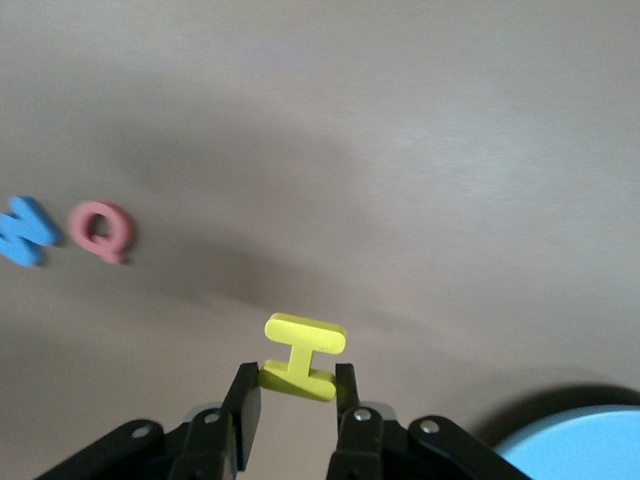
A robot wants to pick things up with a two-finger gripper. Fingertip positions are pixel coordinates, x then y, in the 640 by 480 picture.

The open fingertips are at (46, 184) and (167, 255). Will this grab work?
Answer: Yes

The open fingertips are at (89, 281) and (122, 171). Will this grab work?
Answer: Yes

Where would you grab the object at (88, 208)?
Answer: [[84, 183], [129, 276]]

